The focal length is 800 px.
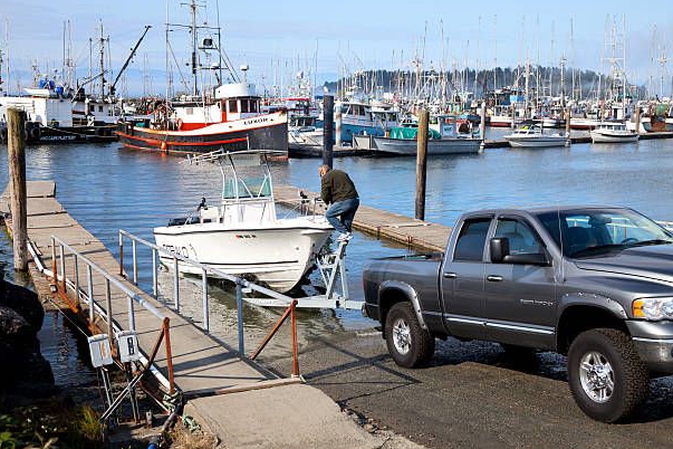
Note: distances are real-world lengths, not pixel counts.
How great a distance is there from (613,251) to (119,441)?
508 cm

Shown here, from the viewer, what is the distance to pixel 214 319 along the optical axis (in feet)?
49.6

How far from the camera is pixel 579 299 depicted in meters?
7.24

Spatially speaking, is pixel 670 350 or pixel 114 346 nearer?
pixel 670 350

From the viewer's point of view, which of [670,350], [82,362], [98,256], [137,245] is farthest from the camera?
[137,245]

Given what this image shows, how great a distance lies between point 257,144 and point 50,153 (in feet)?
81.8

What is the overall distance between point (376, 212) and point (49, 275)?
13292 millimetres

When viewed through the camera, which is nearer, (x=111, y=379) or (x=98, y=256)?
(x=111, y=379)

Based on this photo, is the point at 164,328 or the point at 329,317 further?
the point at 329,317

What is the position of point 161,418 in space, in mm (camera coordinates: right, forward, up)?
(-1861, 8476, -2057)

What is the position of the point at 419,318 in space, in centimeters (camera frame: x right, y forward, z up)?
(96, 931, -110)

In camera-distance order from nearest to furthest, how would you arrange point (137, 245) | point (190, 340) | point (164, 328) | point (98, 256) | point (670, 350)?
point (670, 350) → point (164, 328) → point (190, 340) → point (98, 256) → point (137, 245)

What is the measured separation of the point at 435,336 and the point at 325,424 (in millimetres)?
2646

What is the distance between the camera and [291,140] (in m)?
78.6

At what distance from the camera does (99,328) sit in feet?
40.6

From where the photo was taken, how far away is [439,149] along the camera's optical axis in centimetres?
7410

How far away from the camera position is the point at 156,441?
730cm

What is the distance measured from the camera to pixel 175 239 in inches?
715

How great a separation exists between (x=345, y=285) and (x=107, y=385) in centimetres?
380

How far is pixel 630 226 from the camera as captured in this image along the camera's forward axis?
27.5 feet

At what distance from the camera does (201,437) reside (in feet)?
23.4

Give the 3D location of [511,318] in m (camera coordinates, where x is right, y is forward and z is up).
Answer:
(1.78, 8.11, -0.96)

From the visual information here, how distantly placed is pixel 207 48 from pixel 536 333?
67.0m
